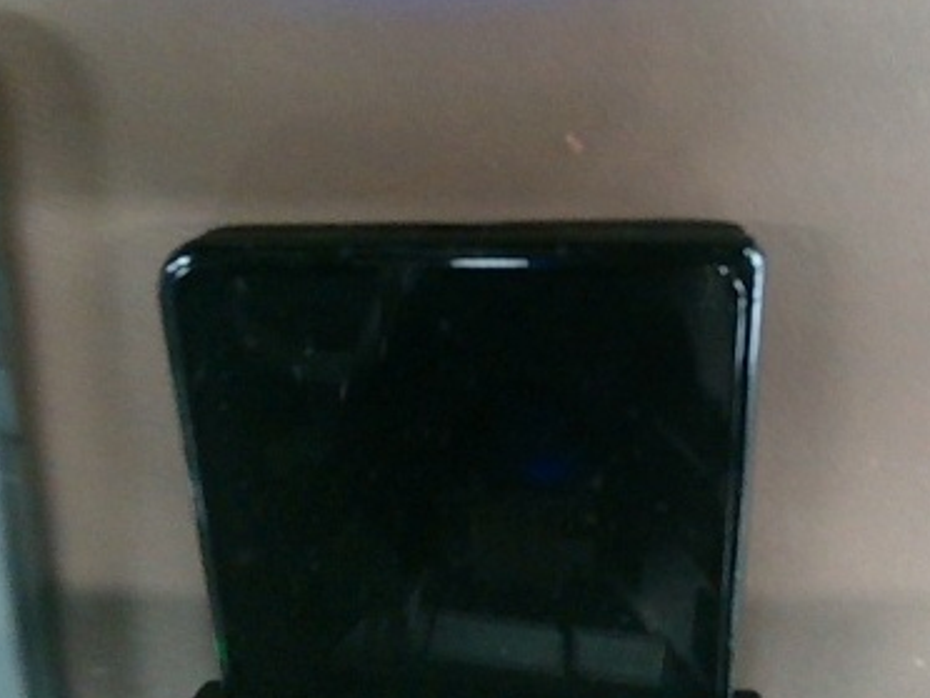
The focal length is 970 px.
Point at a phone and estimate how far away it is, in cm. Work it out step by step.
Position in the image: (466, 439)
Opposite edges: (211, 596), (733, 596)
Size in the image = 733 − 211 = 522 px
Real size ≈ 7.0 cm
Depth = focal length × real size / size in the image = 970 × 7.0 / 522 = 13.0 cm
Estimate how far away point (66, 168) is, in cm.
11.9
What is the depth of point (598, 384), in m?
0.118
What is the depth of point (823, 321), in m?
0.128
